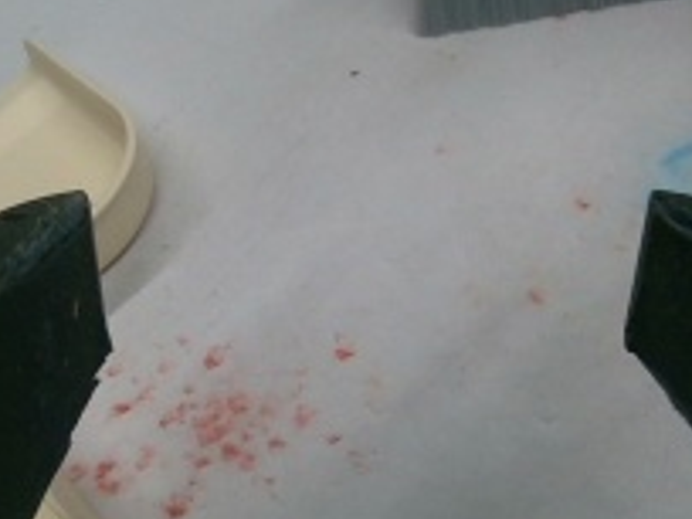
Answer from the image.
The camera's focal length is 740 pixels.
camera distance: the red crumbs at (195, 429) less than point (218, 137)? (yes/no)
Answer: Yes.
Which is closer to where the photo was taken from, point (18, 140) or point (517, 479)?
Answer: It looks like point (517, 479) is nearer.
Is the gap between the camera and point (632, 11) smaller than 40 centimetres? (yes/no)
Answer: Yes.
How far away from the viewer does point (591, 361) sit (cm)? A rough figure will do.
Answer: Looks like 16 centimetres.
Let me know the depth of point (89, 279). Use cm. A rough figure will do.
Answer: Estimated at 10 centimetres.
